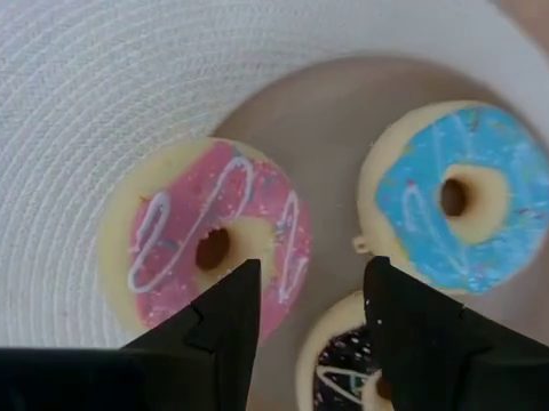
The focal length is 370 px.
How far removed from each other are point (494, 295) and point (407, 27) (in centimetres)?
14.5

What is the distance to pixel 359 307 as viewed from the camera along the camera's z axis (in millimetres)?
161

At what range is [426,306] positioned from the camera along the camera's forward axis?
0.074 m

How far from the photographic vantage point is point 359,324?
155 mm

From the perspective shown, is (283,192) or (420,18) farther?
(420,18)

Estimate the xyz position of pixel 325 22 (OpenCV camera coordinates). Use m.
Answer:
(0.025, -0.092, 0.186)

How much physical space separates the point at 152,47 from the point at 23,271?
12.3 centimetres

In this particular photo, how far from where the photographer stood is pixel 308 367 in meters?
0.159

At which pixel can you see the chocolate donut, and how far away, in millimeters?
(341,364), 154 millimeters

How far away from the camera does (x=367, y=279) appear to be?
0.328 ft

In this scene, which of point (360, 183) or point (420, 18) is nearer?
point (360, 183)

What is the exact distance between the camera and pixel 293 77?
18.4 cm

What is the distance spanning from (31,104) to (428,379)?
0.192 metres

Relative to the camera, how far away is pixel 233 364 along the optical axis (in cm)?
7.5

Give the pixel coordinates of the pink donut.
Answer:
(208, 238)

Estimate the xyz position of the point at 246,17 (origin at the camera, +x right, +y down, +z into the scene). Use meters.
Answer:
(-0.014, -0.092, 0.181)

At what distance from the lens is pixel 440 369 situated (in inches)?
2.61

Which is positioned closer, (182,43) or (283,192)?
(283,192)

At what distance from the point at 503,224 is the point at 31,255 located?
0.701 feet

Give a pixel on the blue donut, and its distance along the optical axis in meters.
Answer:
(466, 196), 0.167 meters
